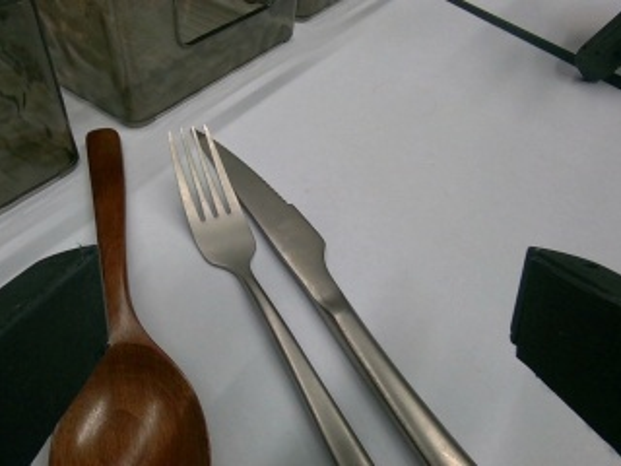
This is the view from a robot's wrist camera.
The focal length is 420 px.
[request] Range to the spot at pixel (590, 125) in cm? No need to be exact. Return JSON.
[reply] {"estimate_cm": 28}
[request] What's the distance from my viewpoint to the steel knife located at (317, 282) in cm? No need to be exact. Return JSON.
[reply] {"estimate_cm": 17}
[request] Depth to the steel fork located at (235, 253), please. I need it in cm. No need to be exact. Return JSON.
[reply] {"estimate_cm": 17}
[request] Looking at this photo, what's the depth of the brown wooden spoon located at (119, 387) in cm? No need to be exact. Return JSON.
[reply] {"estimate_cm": 12}
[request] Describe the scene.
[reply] A brown wooden spoon, a metal fork and a metal knife lie on a white surface. Smoky see-through containers stand at the upper left. Dark gripper fingers show at the left and right edges.
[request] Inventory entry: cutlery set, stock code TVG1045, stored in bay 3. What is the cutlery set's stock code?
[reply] TVG1045
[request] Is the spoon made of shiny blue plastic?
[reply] No, the spoon is brown and looks wooden.
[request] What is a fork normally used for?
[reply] Picking up food to eat
